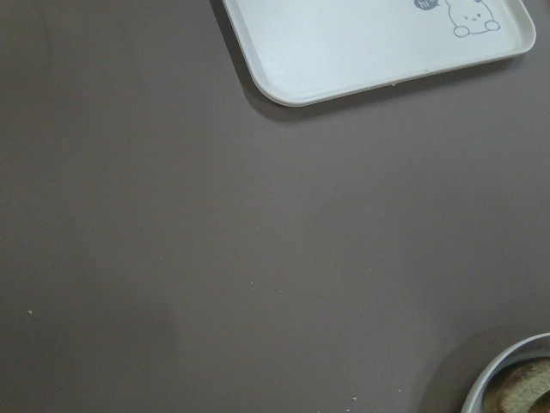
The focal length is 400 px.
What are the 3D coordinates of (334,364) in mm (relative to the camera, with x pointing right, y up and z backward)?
(42, -110, -282)

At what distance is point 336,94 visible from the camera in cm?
33.3

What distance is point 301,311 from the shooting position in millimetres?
287

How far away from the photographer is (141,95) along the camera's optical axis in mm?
302

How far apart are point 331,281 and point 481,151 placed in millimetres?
190

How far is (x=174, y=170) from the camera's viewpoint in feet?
0.959

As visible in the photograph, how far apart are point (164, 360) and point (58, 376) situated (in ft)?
0.205

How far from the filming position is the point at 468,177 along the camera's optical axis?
350 millimetres

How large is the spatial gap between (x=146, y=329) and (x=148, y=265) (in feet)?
0.138

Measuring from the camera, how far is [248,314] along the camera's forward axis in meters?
0.278

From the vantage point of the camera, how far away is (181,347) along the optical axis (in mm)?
263

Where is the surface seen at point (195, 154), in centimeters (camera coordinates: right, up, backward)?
(-6.0, 4.1, -29.9)

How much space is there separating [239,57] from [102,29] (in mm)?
107

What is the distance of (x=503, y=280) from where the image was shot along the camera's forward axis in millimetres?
331

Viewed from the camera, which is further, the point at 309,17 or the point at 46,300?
the point at 309,17

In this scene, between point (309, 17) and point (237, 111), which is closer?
point (237, 111)

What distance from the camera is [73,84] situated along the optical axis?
0.958ft

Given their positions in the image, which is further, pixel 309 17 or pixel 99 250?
pixel 309 17

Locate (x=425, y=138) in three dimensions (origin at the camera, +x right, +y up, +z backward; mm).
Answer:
(132, 61, -350)

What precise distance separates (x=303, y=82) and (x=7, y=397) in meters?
0.301

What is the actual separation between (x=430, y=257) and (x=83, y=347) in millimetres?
259

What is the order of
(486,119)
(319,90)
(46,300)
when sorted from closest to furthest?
(46,300)
(319,90)
(486,119)

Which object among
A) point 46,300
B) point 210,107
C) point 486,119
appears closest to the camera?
point 46,300
